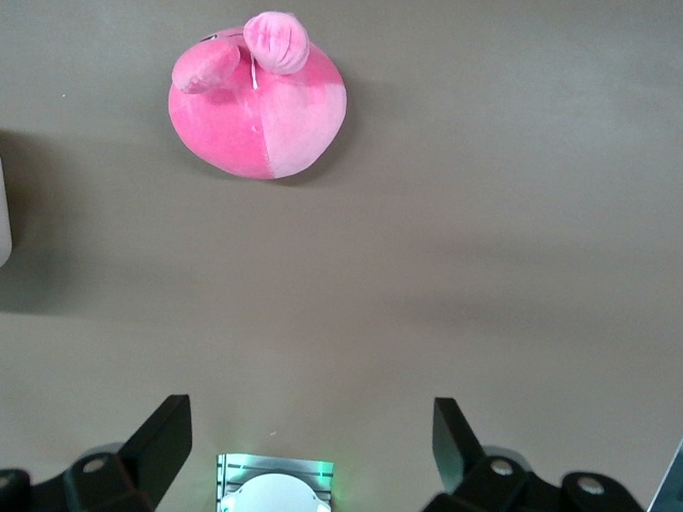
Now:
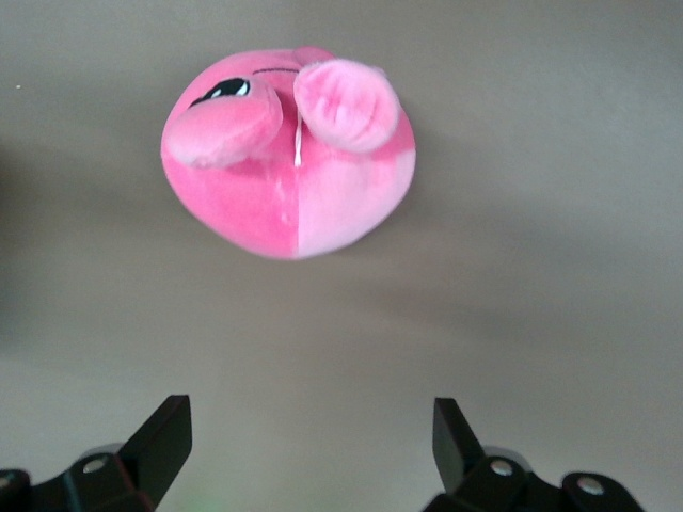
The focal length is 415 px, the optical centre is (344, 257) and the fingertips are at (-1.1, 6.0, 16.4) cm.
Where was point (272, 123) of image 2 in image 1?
[232, 52]
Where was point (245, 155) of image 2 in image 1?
[220, 76]
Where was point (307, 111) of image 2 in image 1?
[253, 46]
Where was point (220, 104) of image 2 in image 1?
[200, 44]
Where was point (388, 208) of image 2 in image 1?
[330, 127]
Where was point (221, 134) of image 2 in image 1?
[203, 59]
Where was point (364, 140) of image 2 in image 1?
[288, 57]
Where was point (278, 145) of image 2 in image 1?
[241, 76]
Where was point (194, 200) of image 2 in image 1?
[195, 134]
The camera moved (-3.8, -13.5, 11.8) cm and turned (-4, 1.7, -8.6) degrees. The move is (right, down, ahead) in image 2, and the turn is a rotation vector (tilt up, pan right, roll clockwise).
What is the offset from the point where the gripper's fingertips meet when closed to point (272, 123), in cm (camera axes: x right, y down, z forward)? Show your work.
Match in image 1: (232, 52)
Lens distortion: small
Corrected for the turn = (232, 52) rotated by (4, -1.7, 8.6) degrees = (250, -3)
Disparity in y = -3 − 123 = -126 px
Pixels from centre = -3 − 257 = -260 px
Depth = (focal length × move down − pixels from centre × move ahead) / disparity = (415 × (-13.5) − (-260) × 11.8) / (-126) = (-5602.5 − (-3068)) / (-126) = -2534.5 / (-126) = 20.1 cm
Right of the camera = (x − centre x) × depth / focal length = (272 − 344) × 20.1 / 415 = -3.5 cm
Down from the camera = (y − centre y) × depth / focal length = (123 − 257) × 20.1 / 415 = -6.5 cm
From the fingertips = (right, down, depth) − fingertips = (-3.5, -6.5, 20.1) − (-1.1, 6.0, 16.4) = (-2.4, -12.5, 3.7) cm
Would the fingertips close on that exact spot? no
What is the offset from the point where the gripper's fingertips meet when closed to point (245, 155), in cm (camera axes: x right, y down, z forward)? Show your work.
Match in image 1: (220, 76)
Lens distortion: small
Corrected for the turn = (220, 76) rotated by (4, -1.7, 8.6) degrees = (234, 20)
Disparity in y = 20 − 155 = -135 px
Pixels from centre = 20 − 257 = -237 px
Depth = (focal length × move down − pixels from centre × move ahead) / disparity = (415 × (-13.5) − (-237) × 11.8) / (-135) = (-5602.5 − (-2796.6)) / (-135) = -2805.9 / (-135) = 20.8 cm
Right of the camera = (x − centre x) × depth / focal length = (245 − 344) × 20.8 / 415 = -5.0 cm
Down from the camera = (y − centre y) × depth / focal length = (155 − 257) × 20.8 / 415 = -5.1 cm
From the fingertips = (right, down, depth) − fingertips = (-5.0, -5.1, 20.8) − (-1.1, 6.0, 16.4) = (-3.9, -11.1, 4.4) cm
Would the fingertips close on that exact spot? no
